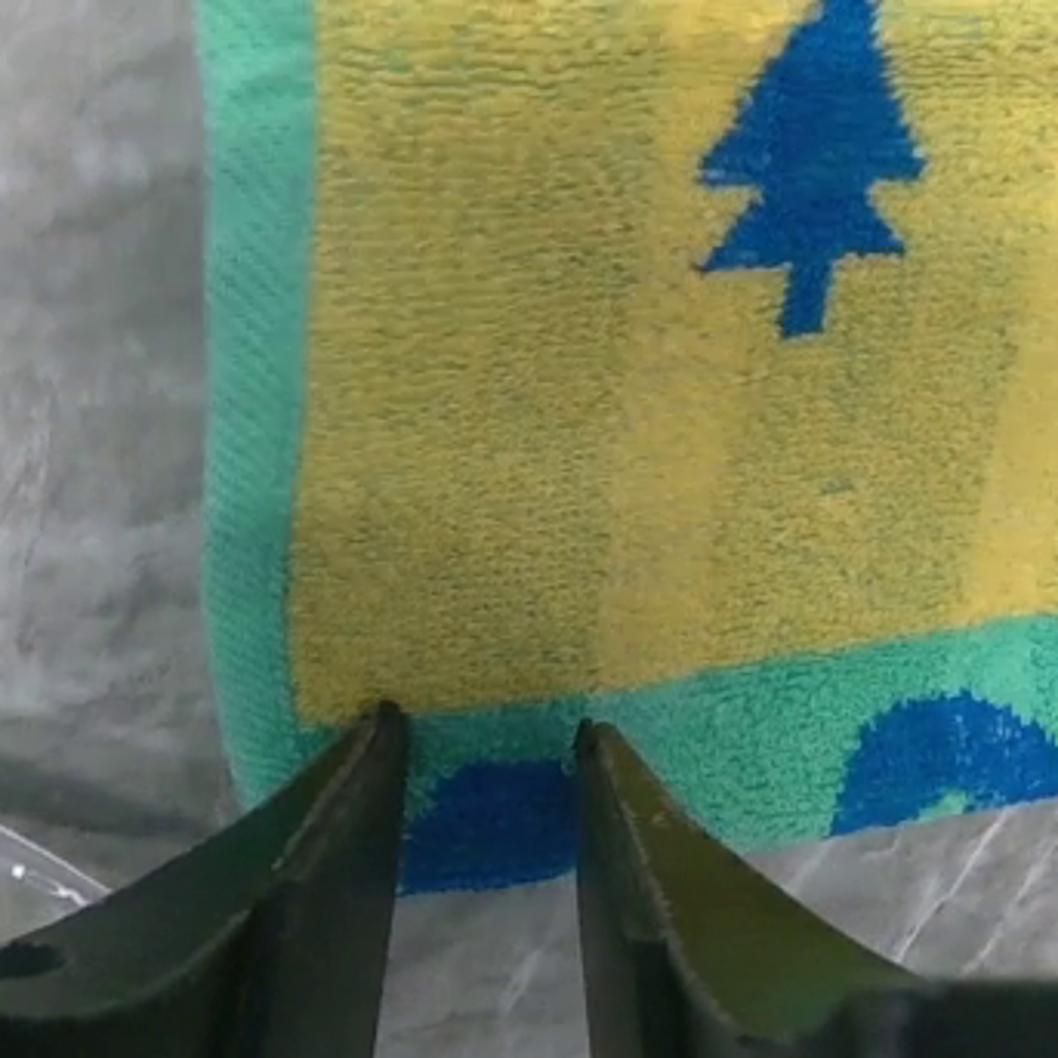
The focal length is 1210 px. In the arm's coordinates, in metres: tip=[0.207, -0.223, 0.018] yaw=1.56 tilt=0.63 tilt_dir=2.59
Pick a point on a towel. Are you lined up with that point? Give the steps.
Towel: pixel (868, 328)
Going straight down, the gripper lands at: (483, 741)
Gap right in the picture ≈ 0.044 m
Gap up in the picture ≈ 0.049 m
Picture right, in the arm's axes = (cos(yaw), sin(yaw)) = (cos(1.56), sin(1.56)) = (0.011, 1.000)
Picture up, in the arm's axes = (-sin(yaw), cos(yaw)) = (-1.000, 0.011)
Move = gap right * picture right + gap up * picture up = 0.044 * (0.011, 1.000) + 0.049 * (-1.000, 0.011) = (-0.049, 0.045) m
Target = tip + move = (0.207, -0.223) + (-0.049, 0.045) = (0.158, -0.178) m
Length of the move = sqrt((-0.049)^2 + 0.045^2) = 0.067 m
Lined up (within 0.02 m)? 0.067 >= 0.02, so no
